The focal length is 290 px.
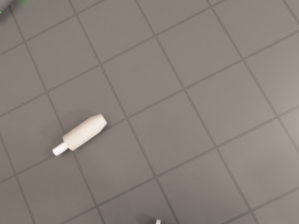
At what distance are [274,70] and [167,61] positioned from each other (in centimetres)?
6.8

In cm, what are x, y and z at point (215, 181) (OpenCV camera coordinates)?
(4.1, 4.3, 17.8)

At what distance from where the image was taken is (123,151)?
7.30 inches

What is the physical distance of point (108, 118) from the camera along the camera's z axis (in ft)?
0.622

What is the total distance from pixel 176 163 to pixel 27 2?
0.159 m

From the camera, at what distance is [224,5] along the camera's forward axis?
195 mm

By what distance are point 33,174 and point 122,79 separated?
87 millimetres

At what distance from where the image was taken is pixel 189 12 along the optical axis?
0.196 metres

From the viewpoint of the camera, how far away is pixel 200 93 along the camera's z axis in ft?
0.615

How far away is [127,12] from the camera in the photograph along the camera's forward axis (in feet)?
0.656

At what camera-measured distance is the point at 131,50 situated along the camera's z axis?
196 millimetres

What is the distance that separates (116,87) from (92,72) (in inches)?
0.78

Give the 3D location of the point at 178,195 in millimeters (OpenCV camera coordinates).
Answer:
(18, 51, 179)

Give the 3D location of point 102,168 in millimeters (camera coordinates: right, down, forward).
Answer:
(-31, 36, 185)

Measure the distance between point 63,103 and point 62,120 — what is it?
1.1 centimetres

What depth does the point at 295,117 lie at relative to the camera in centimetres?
18.1

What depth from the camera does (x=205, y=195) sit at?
0.178 m
